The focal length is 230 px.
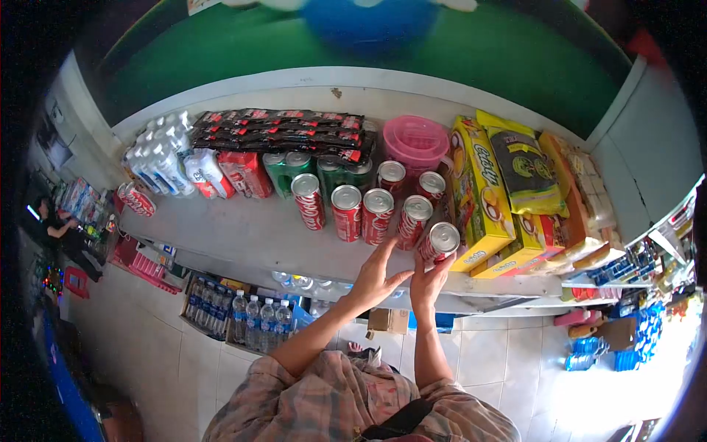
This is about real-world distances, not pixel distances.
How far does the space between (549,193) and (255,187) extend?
63.6 cm

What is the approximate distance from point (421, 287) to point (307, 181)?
28.4 cm

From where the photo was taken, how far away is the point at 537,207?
1.020 feet

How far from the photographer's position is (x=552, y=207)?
312 millimetres

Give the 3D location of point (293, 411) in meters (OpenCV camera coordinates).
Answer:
(-0.086, 0.208, 0.200)

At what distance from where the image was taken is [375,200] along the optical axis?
39.6cm

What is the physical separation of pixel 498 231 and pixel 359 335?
1.13 metres

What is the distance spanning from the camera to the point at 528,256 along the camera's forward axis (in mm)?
344

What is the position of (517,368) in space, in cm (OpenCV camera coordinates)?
(115.6, 99.8, 120.3)

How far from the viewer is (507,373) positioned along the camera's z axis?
1.19 meters

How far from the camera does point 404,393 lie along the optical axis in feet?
0.86

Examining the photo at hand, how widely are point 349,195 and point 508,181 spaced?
11.52 inches

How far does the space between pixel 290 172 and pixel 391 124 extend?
0.785 feet

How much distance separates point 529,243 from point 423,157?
27.1cm

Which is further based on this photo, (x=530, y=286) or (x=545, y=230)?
(x=530, y=286)

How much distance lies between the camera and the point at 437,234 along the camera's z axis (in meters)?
0.36

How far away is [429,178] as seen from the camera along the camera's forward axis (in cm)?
42.4

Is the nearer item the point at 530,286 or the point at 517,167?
the point at 517,167

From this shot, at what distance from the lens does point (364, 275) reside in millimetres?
382

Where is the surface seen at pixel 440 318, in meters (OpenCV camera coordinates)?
(0.420, 0.456, 1.150)
